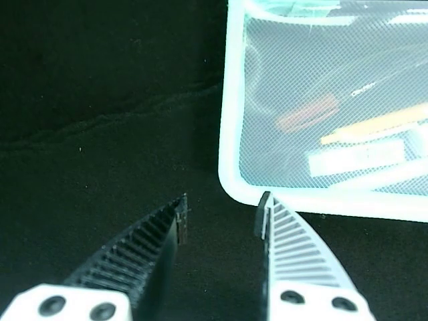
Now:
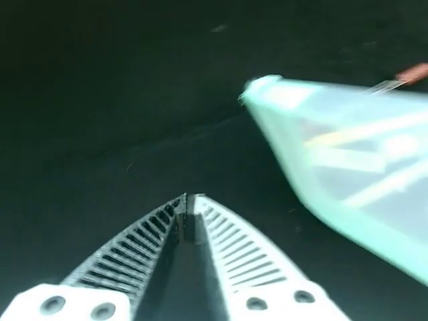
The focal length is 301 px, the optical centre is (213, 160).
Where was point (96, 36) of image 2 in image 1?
out of view
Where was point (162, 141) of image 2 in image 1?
[122, 120]
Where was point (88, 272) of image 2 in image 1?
on the gripper
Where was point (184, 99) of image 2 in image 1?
[147, 60]
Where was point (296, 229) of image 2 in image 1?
hidden
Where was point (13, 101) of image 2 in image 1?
out of view
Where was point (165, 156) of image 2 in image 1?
[129, 140]
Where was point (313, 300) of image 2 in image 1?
on the gripper
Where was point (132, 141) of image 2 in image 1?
[79, 119]
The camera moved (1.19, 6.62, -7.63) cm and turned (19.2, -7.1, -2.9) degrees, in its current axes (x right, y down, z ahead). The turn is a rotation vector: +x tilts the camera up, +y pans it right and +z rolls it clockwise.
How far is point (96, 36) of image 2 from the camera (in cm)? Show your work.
In image 1: out of view, so can't triangulate
Depth ≈ 35.1 cm
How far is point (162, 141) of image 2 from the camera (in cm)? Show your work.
In image 1: (122, 120)
Lens distortion: small
With the camera's turn undone = (122, 120) rotated by (-19.2, 7.1, 2.9) degrees = (161, 218)
Parallax in y = 218 - 141 = 77 px
Pixels from centre = 218 - 160 = 58 px
Depth = (focal length · move down - pixels from centre · move ahead) / parallax = (301 · 6.62 - 58 · (-7.63)) / 77 = (1992.62 - (-442.54)) / 77 = 2435.16 / 77 = 31.6 cm
